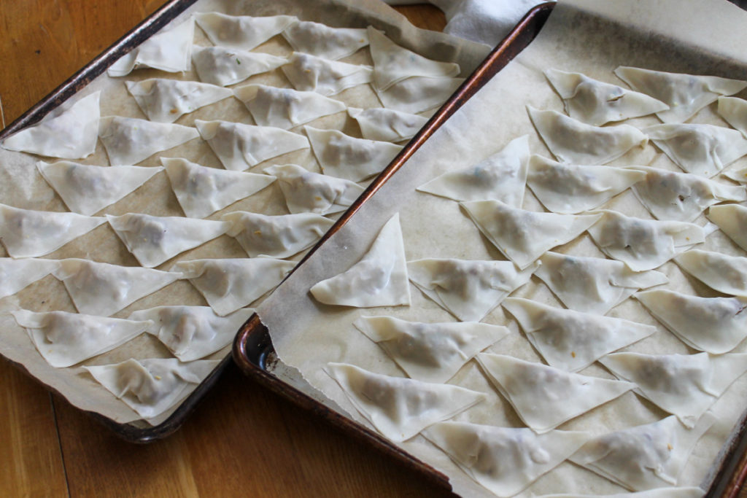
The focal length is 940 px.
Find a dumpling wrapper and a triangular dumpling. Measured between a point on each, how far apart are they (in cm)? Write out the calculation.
Dumpling wrapper: at (400, 400), depth ≈ 65.4 cm
Triangular dumpling: at (430, 343), depth ≈ 67.8 cm
Difference across the image ≈ 4.3 cm
Depth difference = 67.8 − 65.4 = 2.4 cm
Distance = √(difference across the image² + depth difference²) = √(4.3² + 2.4²) = 4.9 cm
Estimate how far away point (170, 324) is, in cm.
71.1
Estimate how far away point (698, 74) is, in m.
0.835
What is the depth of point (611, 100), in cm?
82.1
